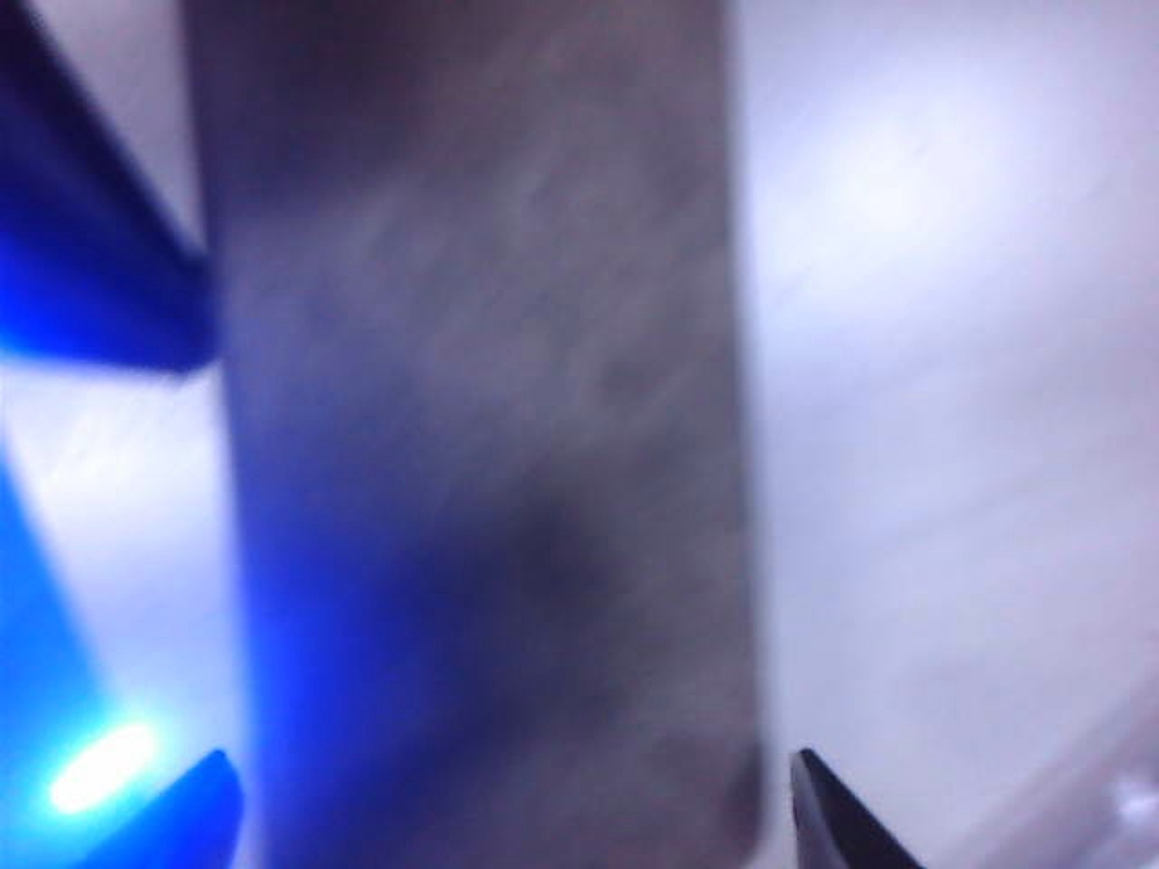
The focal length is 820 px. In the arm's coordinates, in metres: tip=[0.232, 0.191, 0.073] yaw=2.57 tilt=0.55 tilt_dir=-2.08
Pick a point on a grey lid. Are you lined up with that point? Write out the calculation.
Grey lid: at (488, 437)
Where the gripper would land: (550, 648)
Gap right in the image ≈ -0.011 m
Gap up in the image ≈ 0.036 m
Image right, in the arm's axes = (cos(yaw), sin(yaw)) = (cos(2.57), sin(2.57)) = (-0.841, 0.541)
Image up, in the arm's axes = (-sin(yaw), cos(yaw)) = (-0.541, -0.841)
Move = gap right × image right + gap up × image up = -0.011 × (-0.841, 0.541) + 0.036 × (-0.541, -0.841) = (-0.010, -0.036) m
New position = tip + move = (0.232, 0.191) + (-0.010, -0.036) = (0.222, 0.155) m
Distance to move = √((-0.010)² + (-0.036)²) = 0.037 m
Lined up (within 0.02 m)? 0.037 ≥ 0.02, so no
